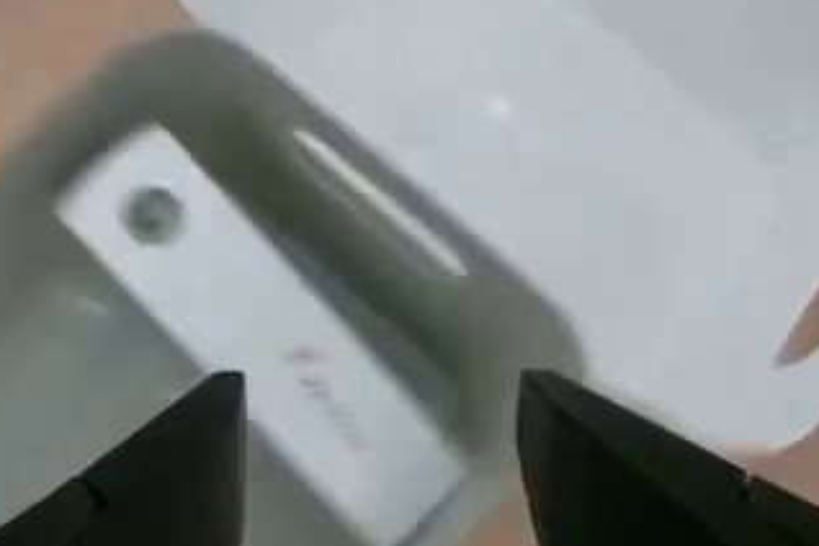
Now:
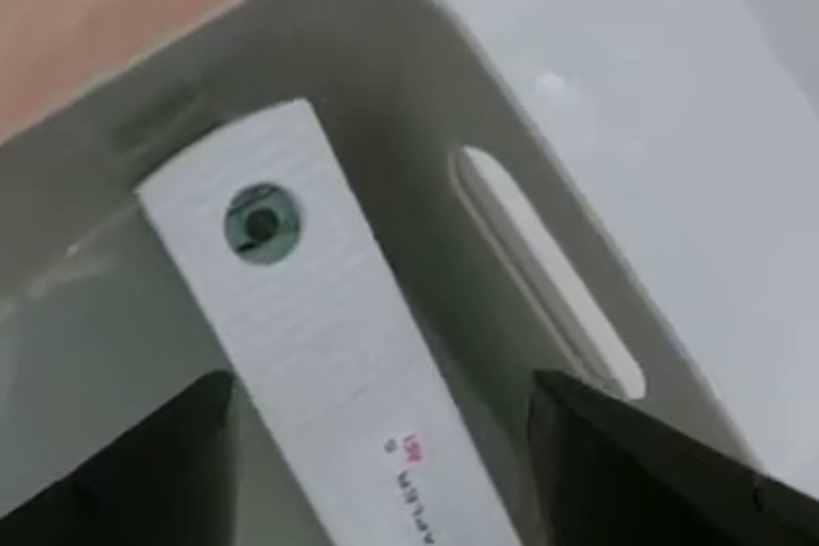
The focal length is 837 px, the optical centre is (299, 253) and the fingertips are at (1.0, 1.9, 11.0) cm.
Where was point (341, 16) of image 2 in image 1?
[169, 64]
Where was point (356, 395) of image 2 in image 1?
[254, 324]
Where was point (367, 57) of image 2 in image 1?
[204, 87]
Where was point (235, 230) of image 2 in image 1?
[135, 225]
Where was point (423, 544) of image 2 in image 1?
[338, 429]
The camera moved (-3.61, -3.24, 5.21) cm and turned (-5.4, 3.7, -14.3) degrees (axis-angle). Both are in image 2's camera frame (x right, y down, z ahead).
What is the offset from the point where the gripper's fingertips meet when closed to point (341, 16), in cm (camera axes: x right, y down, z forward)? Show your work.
Match in image 1: (169, 64)
Lens distortion: small
Without the rotation = (169, 64) rotated by (5.4, -3.7, 14.3) degrees = (172, -57)
Shift in x = 172 - 341 = -169 px
Pixels from centre = 172 - 299 = -127 px
Depth = (focal length * move right - pixels from centre * move ahead) / shift = (837 * (-3.61) - (-127) * 5.21) / (-169) = (-3021.57 - (-661.67)) / (-169) = -2359.9 / (-169) = 14.0 cm
Right of the camera = (x - centre x) * depth / focal length = (341 - 299) * 14.0 / 837 = 0.7 cm
Down from the camera = (y - centre y) * depth / focal length = (16 - 253) * 14.0 / 837 = -4.0 cm
From the fingertips = (right, down, depth) - fingertips = (0.7, -4.0, 14.0) - (1.0, 1.9, 11.0) = (-0.3, -5.9, 3.0) cm
Is that point where the fingertips would close? no
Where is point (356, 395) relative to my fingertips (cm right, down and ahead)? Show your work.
Match in image 1: (254, 324)
Lens distortion: small
Without the rotation = (254, 324) rotated by (5.4, -3.7, 14.3) degrees = (194, 226)
Shift in y = 226 - 395 = -169 px
Pixels from centre = 226 - 253 = -27 px
Depth = (focal length * move down - pixels from centre * move ahead) / shift = (837 * (-3.24) - (-27) * 5.21) / (-169) = (-2711.88 - (-140.67)) / (-169) = -2571.21 / (-169) = 15.2 cm
Right of the camera = (x - centre x) * depth / focal length = (356 - 299) * 15.2 / 837 = 1.0 cm
Down from the camera = (y - centre y) * depth / focal length = (395 - 253) * 15.2 / 837 = 2.6 cm
From the fingertips = (right, down, depth) - fingertips = (1.0, 2.6, 15.2) - (1.0, 1.9, 11.0) = (0.0, 0.7, 4.2) cm
Is that point where the fingertips would close? no
